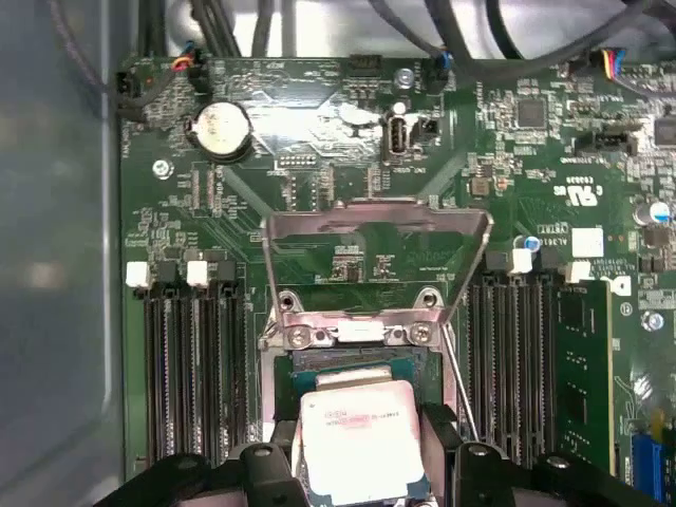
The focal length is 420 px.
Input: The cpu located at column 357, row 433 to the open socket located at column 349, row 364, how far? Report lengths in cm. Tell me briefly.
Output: Approximately 2.5 cm.
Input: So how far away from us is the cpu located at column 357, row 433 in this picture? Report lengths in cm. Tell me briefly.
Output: Maybe 15.4 cm.
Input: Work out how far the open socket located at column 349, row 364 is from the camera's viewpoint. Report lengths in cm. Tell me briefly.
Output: That's 16.0 cm.
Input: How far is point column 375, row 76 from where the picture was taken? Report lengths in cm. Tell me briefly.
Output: The camera is 16.6 cm from point column 375, row 76.
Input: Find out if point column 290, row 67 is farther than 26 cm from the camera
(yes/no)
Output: no
